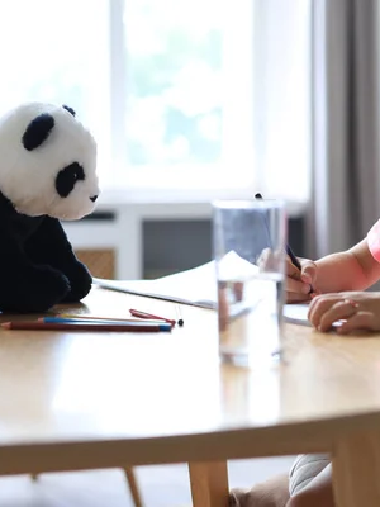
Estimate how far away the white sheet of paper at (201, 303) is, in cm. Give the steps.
Edges: (94, 284), (308, 322)
Actual size ≈ 28.9 cm
Size in pixels = √((308 - 94)² + (322 - 284)²) = 217 px
Focal length ≈ 920 px
Distance from the camera = focal length · actual size / size in pixels = 920 · 28.9 / 217 = 122.5 cm
